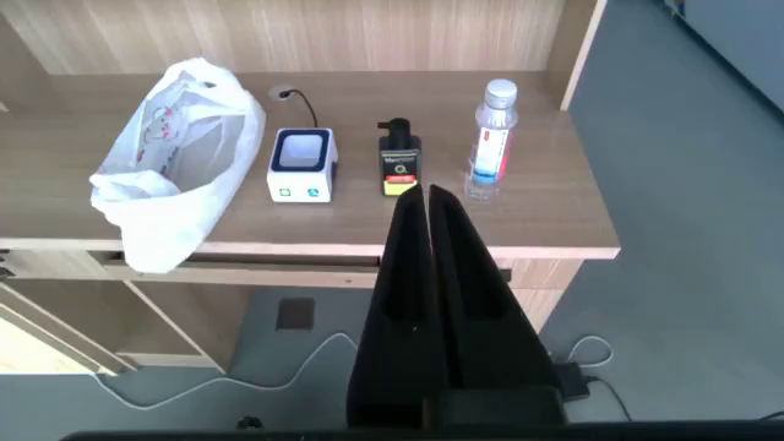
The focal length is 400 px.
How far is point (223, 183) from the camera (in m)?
0.598
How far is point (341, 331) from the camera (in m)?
1.206
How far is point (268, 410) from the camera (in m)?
1.085
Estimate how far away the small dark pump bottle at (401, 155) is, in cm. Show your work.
Actual span ≈ 6.1 cm
Opposite edges: (379, 157), (421, 155)
Apparent span = √((421 − 379)² + (157 − 155)²) = 42 px
Distance from the camera = focal length × actual span ÷ apparent span = 400 × 6.1 ÷ 42 = 58.1 cm
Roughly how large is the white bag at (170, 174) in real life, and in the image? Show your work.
Actual span ≈ 32.8 cm
Opposite edges: (122, 244), (235, 80)
Apparent span = √((235 − 122)² + (244 − 80)²) = 199 px
